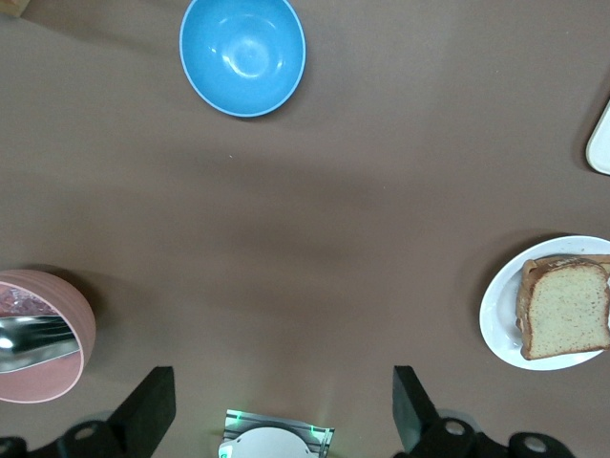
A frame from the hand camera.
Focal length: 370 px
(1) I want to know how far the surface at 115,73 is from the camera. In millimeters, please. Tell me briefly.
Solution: Maybe 458 mm.
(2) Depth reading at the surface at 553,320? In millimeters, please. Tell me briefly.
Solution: About 496 mm from the camera.
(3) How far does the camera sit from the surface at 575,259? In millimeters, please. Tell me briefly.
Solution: Estimated at 480 mm.
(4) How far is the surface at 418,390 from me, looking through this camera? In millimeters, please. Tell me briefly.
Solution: About 125 mm from the camera.
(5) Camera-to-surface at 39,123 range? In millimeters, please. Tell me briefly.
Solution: About 481 mm.
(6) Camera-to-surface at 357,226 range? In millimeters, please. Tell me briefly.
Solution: Depth: 520 mm.
